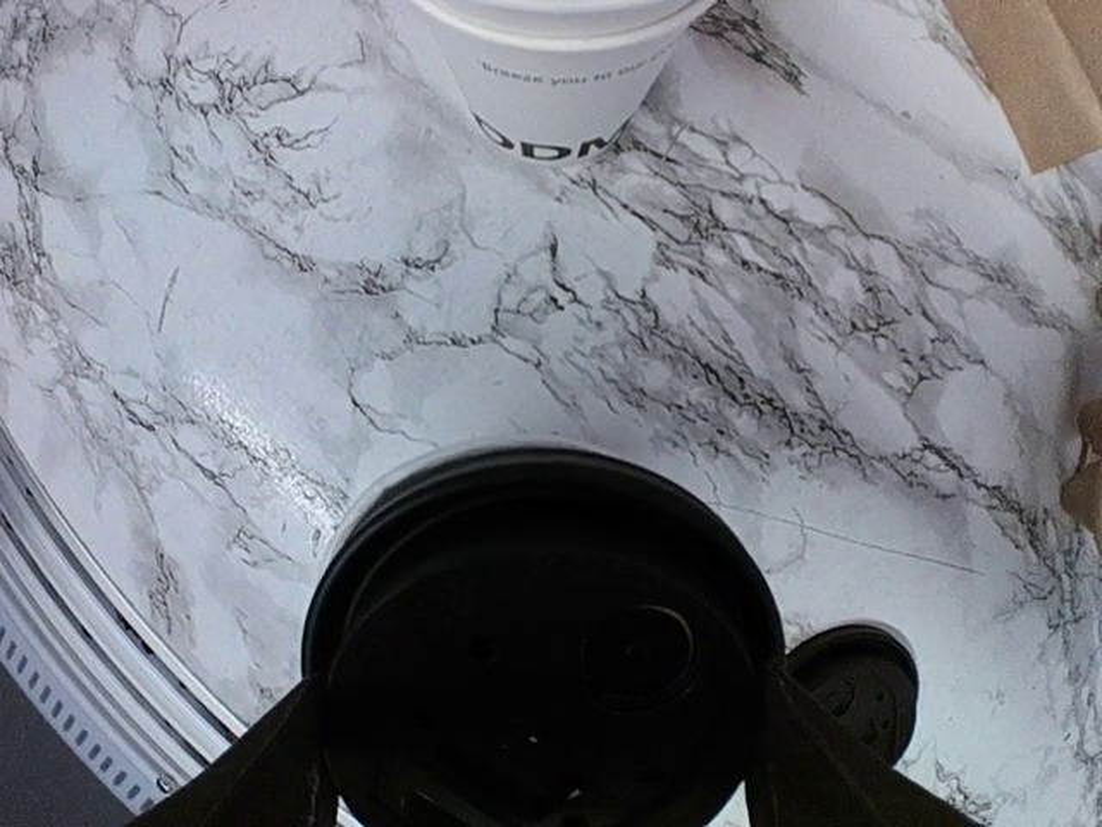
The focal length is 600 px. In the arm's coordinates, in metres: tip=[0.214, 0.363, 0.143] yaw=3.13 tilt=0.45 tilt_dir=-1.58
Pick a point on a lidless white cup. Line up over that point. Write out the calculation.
Lidless white cup: pixel (553, 73)
Where the gripper would land: (543, 709)
Error right in the image ≈ 0.004 m
Error up in the image ≈ 0.131 m
Image right, in the arm's axes = (cos(yaw), sin(yaw)) = (cos(3.13), sin(3.13)) = (-1.000, 0.012)
Image up, in the arm's axes = (-sin(yaw), cos(yaw)) = (-0.012, -1.000)
Move = error right * image right + error up * image up = 0.004 * (-1.000, 0.012) + 0.131 * (-0.012, -1.000) = (-0.006, -0.131) m
Goal = tip + move = (0.214, 0.363) + (-0.006, -0.131) = (0.208, 0.232) m
Distance to move = sqrt((-0.006)^2 + (-0.131)^2) = 0.131 m
Lined up before the move (within 0.02 m)? 0.131 >= 0.02, so no
